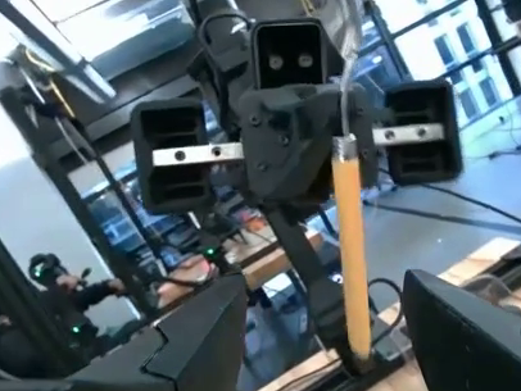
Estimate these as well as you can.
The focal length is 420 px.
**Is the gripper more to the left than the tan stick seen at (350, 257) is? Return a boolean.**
True

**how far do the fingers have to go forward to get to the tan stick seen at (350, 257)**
0.067 m.

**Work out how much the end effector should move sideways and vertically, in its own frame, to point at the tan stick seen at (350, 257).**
Right: 0.014 m, down: 0.021 m.

